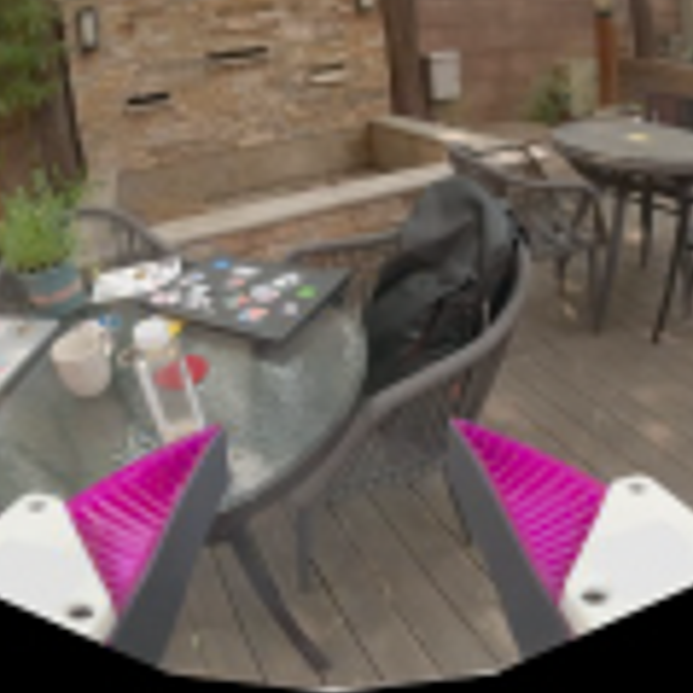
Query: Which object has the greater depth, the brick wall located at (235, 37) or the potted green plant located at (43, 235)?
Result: brick wall
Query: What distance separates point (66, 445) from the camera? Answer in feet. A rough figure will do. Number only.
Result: 2
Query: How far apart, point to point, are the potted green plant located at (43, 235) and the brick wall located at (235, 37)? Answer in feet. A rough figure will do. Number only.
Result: 10
